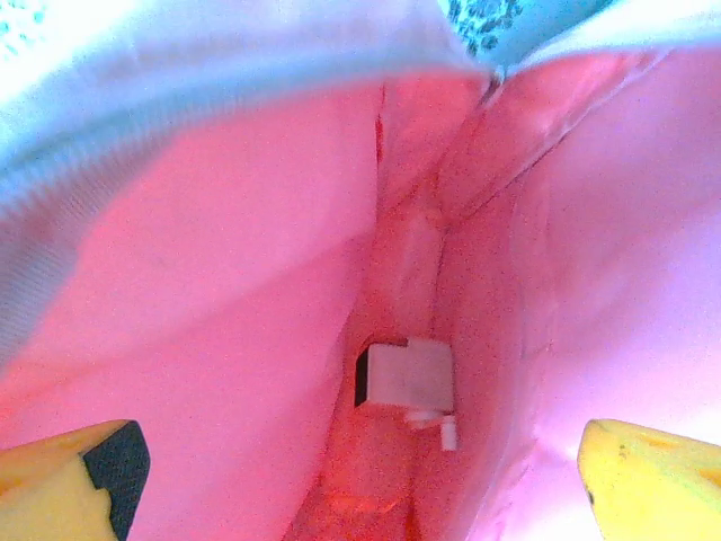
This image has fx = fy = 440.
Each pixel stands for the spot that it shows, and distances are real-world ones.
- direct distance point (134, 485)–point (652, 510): 3.8in.
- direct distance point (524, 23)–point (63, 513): 18.0in.
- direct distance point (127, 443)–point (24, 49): 22.4in.
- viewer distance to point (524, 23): 15.4in.
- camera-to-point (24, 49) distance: 18.6in.
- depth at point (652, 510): 2.8in.
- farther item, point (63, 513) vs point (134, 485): Point (134, 485).
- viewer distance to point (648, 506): 2.9in.
